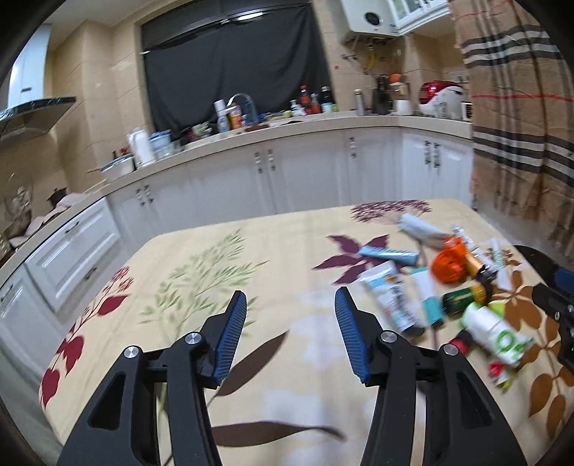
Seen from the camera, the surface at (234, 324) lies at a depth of 0.096 metres.
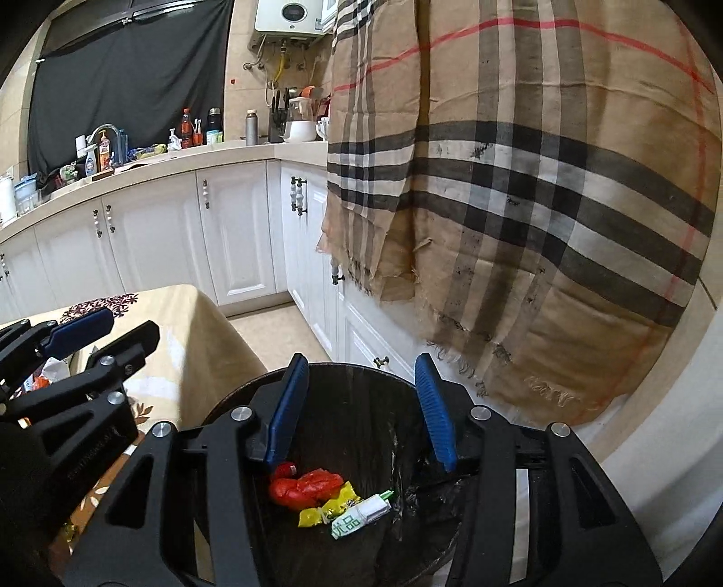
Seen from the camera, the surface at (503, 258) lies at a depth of 0.222 metres.
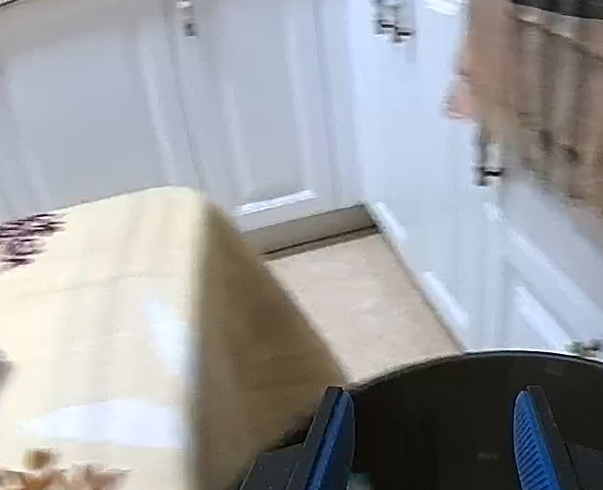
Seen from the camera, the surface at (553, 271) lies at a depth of 0.568 metres.
